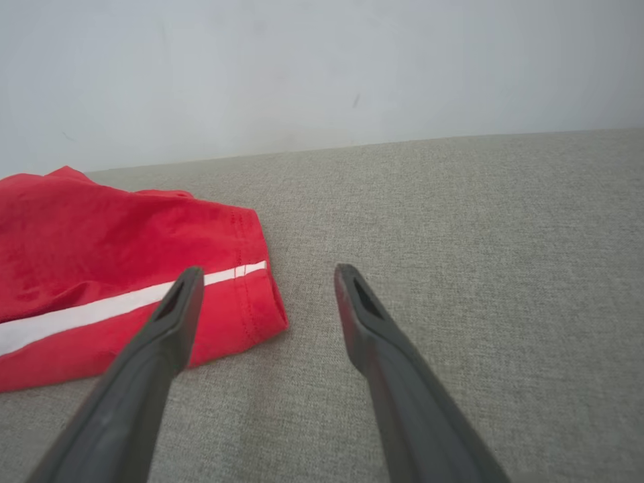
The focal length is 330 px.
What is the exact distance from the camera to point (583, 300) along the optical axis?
15.9 centimetres

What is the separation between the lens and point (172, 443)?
0.132m

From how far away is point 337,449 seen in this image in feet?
0.411

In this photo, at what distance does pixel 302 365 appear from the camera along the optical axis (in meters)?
0.150

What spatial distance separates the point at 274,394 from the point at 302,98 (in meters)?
0.417

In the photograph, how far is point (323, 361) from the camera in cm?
15.1

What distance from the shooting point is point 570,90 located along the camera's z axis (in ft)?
1.332

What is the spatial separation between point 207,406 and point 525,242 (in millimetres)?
182

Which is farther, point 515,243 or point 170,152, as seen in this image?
point 170,152

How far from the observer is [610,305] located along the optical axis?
0.511ft

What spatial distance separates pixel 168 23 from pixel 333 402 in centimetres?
51.0

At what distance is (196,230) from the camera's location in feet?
0.625

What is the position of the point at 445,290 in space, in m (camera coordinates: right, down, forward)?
(0.060, 0.024, 0.171)

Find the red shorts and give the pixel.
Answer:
[52,248]

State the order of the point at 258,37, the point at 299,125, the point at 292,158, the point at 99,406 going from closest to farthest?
the point at 99,406 < the point at 292,158 < the point at 258,37 < the point at 299,125

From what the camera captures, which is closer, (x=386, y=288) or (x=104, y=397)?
(x=104, y=397)

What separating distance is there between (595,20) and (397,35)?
0.650ft

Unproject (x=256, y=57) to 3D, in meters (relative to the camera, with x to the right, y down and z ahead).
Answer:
(-0.088, -0.249, 0.434)
